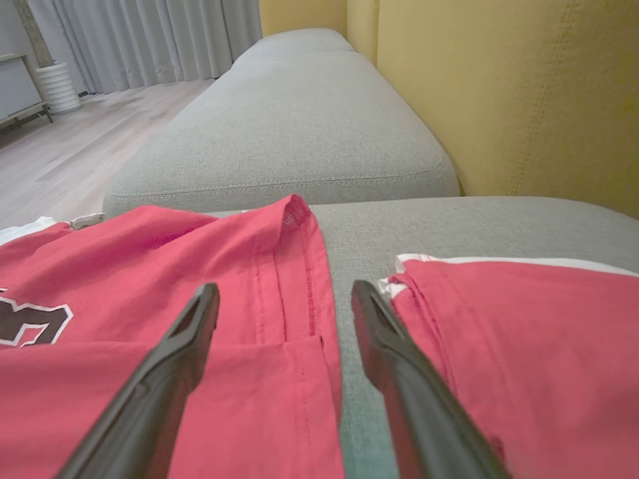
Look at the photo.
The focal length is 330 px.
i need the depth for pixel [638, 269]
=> 24.2 centimeters.
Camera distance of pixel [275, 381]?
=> 14.8 centimeters.
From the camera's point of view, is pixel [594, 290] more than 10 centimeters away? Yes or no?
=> Yes.
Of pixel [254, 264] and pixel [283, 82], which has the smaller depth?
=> Pixel [254, 264].
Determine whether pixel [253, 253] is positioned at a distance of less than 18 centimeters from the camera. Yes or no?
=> No.
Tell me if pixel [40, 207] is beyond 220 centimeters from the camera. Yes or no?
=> No.
